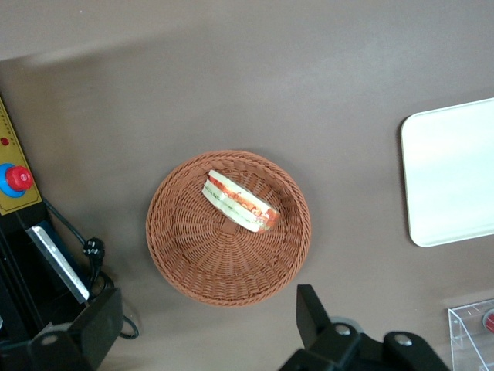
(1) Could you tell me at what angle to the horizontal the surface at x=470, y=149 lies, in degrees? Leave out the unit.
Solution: 0
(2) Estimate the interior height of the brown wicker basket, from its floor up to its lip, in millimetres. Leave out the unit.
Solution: 43
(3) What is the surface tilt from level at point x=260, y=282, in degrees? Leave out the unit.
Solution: 51
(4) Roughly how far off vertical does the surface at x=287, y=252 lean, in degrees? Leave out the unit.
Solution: 36
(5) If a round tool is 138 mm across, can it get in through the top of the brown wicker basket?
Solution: Yes.
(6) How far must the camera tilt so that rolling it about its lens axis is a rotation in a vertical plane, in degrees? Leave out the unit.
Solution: 79
